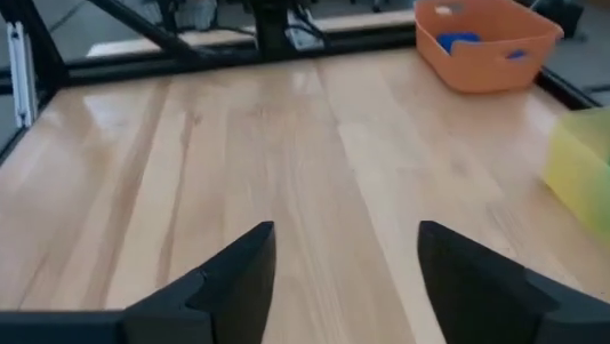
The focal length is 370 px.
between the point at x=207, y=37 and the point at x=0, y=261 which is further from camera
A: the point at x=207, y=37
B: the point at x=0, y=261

A

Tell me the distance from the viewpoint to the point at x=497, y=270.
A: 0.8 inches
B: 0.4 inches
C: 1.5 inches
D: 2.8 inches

D

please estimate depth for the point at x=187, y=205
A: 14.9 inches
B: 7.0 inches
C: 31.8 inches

A

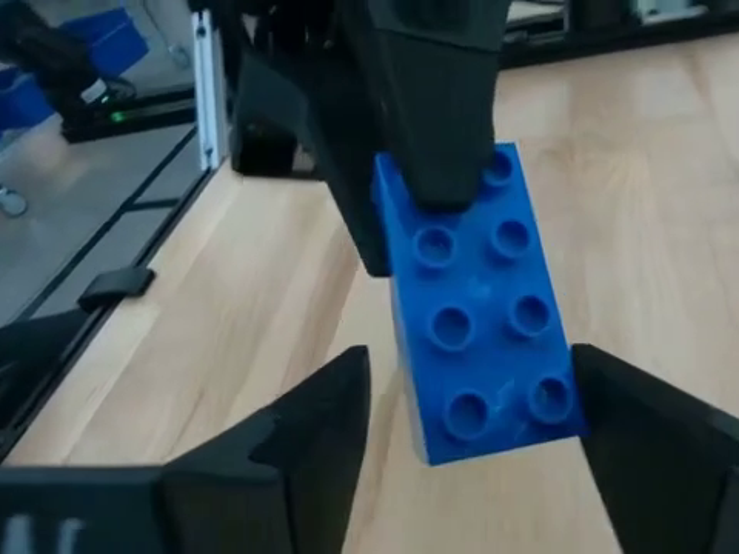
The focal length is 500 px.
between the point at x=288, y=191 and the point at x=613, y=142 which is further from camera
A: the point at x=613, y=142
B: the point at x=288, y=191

B

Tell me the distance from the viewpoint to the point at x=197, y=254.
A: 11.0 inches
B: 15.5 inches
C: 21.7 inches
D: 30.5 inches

B

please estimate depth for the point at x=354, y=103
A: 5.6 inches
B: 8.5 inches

A

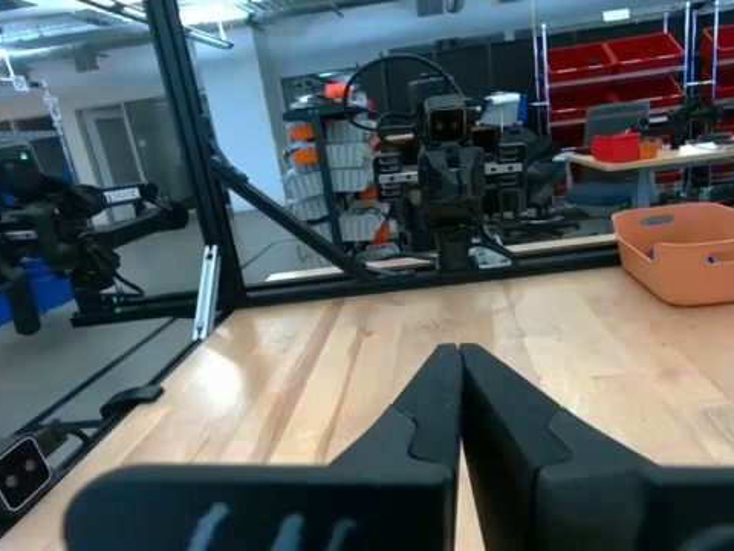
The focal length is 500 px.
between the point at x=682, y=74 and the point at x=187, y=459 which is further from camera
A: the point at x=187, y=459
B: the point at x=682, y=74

B

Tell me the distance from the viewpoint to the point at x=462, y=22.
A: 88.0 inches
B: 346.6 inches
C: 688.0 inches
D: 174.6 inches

D

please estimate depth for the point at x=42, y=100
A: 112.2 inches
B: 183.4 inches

B

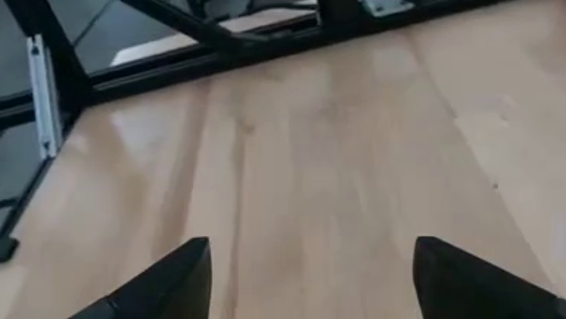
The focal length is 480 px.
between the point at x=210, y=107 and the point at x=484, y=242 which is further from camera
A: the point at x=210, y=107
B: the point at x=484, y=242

A

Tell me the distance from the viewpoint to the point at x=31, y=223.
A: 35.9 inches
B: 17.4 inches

B

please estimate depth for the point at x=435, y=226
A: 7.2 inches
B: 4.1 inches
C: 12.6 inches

C

